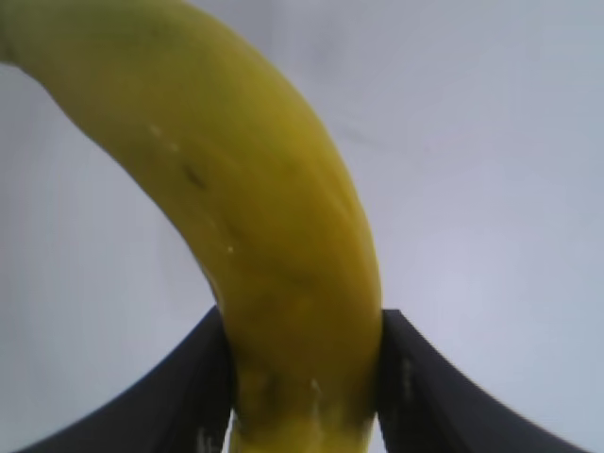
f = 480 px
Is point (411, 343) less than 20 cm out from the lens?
yes
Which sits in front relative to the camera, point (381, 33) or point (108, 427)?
point (108, 427)
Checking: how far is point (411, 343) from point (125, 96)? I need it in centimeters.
7.2
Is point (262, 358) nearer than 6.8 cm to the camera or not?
no
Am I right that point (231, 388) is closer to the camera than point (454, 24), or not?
yes
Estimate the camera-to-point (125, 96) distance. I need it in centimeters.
8.5
